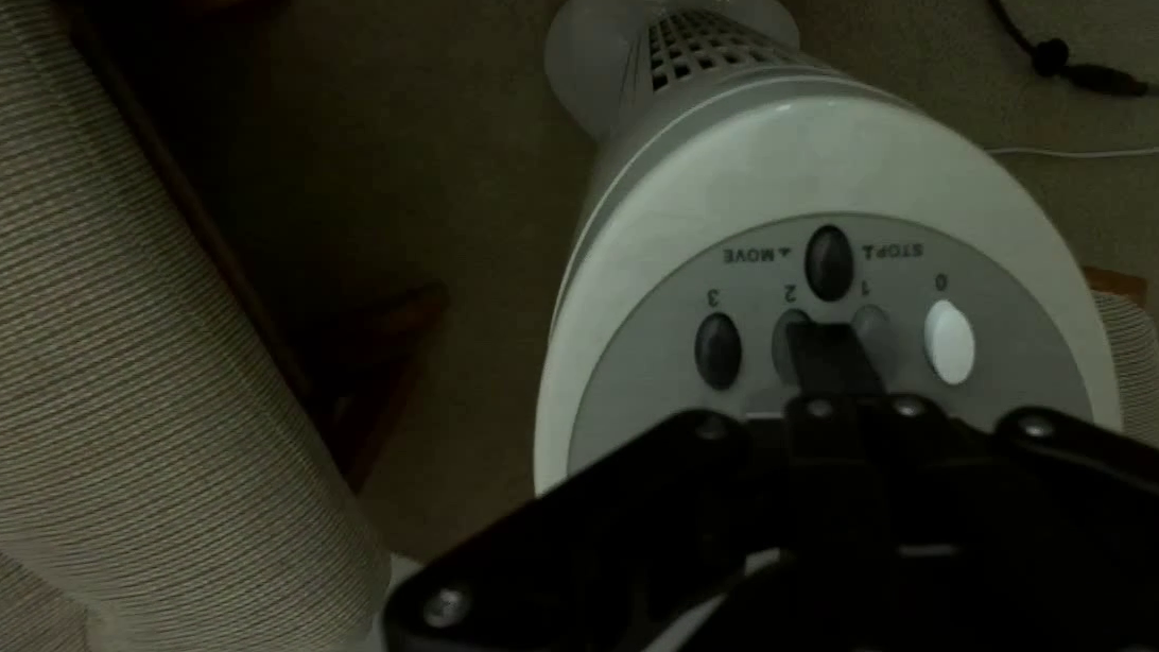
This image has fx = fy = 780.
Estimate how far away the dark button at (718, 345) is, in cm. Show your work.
Actual size: about 1.8 cm
Edge pixels: (718, 313), (718, 389)
Apparent size = 389 - 313 = 76 px
Depth = focal length * actual size / apparent size = 780 * 1.8 / 76 = 18.5 cm
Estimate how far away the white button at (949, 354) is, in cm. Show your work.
Actual size: about 1.9 cm
Edge pixels: (949, 303), (949, 384)
Apparent size = 384 - 303 = 81 px
Depth = focal length * actual size / apparent size = 780 * 1.9 / 81 = 18.3 cm
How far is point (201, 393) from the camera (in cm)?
47.6
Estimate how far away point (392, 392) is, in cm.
88.1
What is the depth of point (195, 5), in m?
0.77
